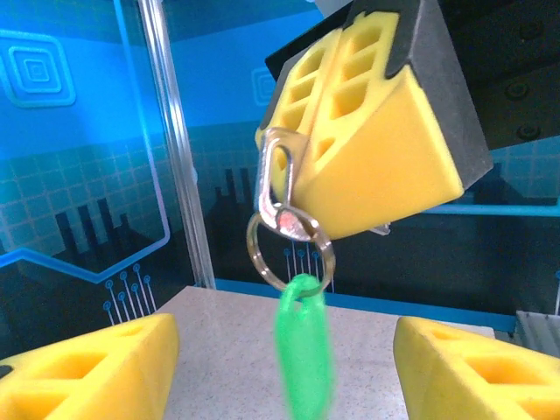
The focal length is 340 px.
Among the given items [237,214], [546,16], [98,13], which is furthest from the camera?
[237,214]

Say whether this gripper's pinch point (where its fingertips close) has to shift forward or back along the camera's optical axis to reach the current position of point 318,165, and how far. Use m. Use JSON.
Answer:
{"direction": "back", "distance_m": 0.019}

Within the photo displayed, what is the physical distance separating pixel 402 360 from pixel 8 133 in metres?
0.652

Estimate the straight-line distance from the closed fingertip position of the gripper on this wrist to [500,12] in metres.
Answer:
0.113

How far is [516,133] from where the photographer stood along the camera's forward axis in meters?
0.112

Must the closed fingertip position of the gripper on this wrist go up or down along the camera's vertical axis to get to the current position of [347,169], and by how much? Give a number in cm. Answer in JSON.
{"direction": "up", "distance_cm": 4.3}

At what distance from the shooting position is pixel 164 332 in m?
0.085

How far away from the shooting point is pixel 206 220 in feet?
2.957

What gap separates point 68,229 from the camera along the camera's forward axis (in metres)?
0.616

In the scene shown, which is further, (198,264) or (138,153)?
(198,264)

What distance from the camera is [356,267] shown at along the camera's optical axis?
0.764 m

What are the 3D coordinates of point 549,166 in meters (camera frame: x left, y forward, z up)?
(-0.447, 0.557, 0.071)

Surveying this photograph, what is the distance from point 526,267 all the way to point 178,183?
76.2cm

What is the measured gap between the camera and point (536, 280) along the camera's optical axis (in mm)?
619

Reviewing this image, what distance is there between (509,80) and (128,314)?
2.603ft

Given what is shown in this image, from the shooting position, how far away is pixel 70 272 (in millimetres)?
619

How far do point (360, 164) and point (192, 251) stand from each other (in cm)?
87.8

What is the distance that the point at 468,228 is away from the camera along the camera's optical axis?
640mm

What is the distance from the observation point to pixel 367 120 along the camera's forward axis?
0.072m

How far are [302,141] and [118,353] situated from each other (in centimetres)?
6.1

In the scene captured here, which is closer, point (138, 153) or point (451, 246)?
point (451, 246)

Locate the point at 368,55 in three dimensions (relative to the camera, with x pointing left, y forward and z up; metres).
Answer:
(-0.022, 0.085, 0.039)

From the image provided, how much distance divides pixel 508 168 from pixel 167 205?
0.718m

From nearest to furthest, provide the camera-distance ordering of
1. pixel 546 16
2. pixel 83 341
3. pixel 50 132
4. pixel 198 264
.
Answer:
pixel 83 341 < pixel 546 16 < pixel 50 132 < pixel 198 264

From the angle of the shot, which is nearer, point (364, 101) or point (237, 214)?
point (364, 101)

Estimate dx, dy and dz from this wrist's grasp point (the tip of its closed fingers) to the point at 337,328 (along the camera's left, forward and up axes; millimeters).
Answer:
(-112, 575, -200)

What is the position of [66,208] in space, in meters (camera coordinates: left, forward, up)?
(0.387, 0.611, 0.001)
